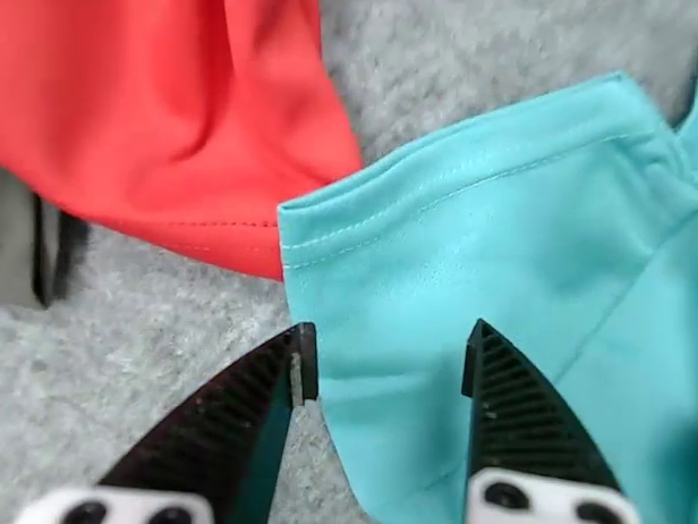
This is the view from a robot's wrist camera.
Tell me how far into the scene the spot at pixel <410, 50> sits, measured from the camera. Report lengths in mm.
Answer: 147
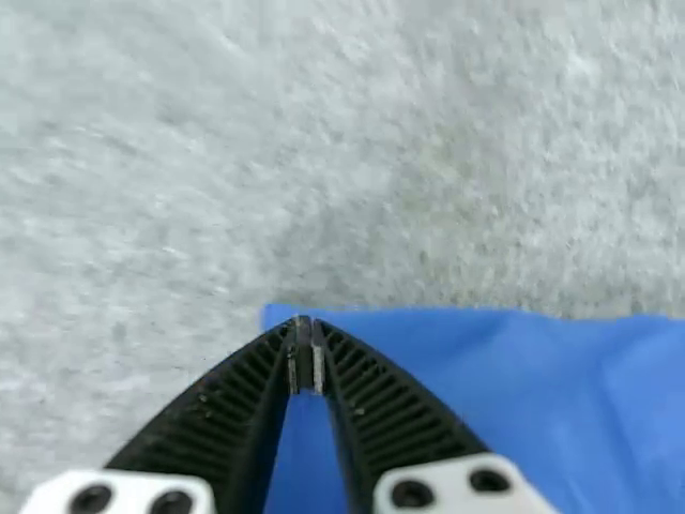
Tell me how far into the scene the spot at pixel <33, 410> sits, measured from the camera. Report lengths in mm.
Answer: 141
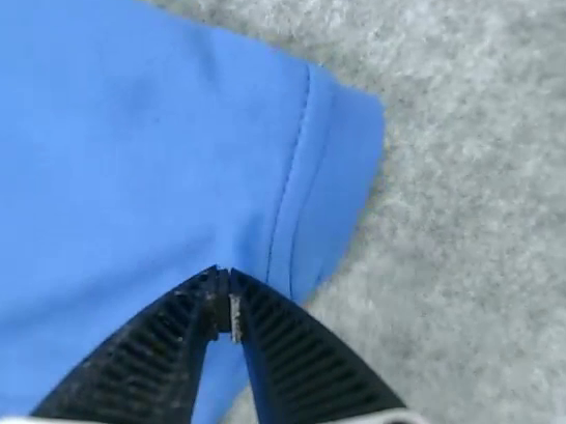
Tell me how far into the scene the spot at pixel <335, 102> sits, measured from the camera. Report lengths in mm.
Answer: 132
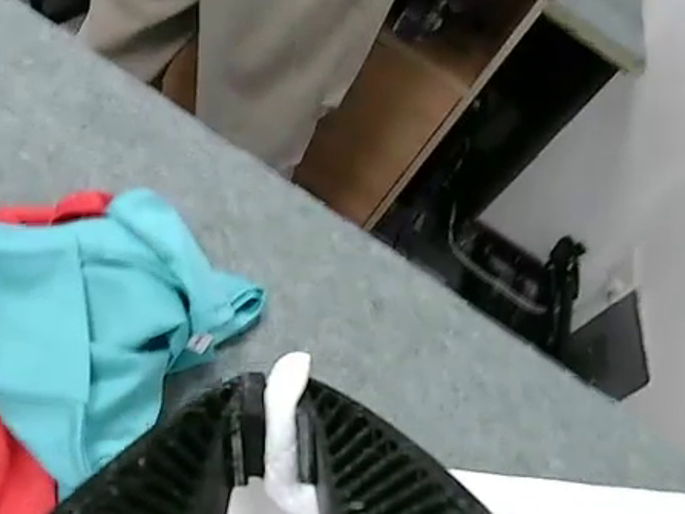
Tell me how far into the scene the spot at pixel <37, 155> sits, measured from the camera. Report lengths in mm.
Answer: 491
